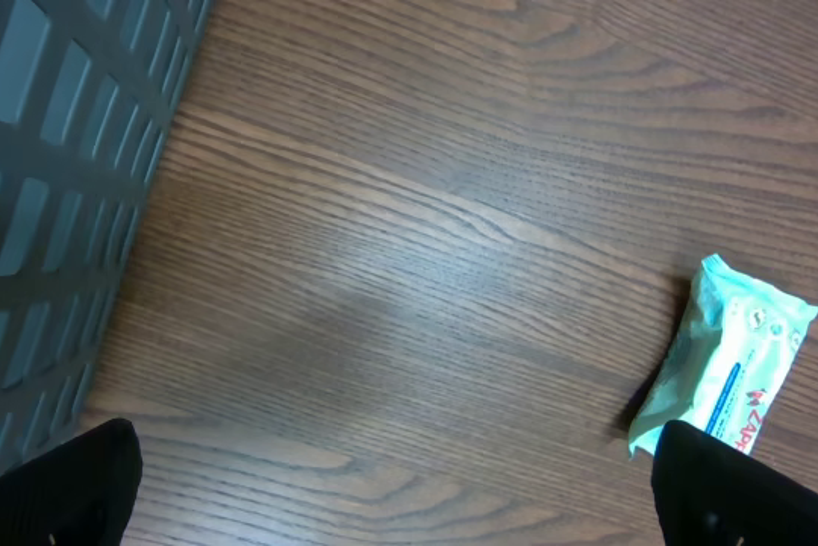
The packet sits 26.8 centimetres from the gripper's fingertips.
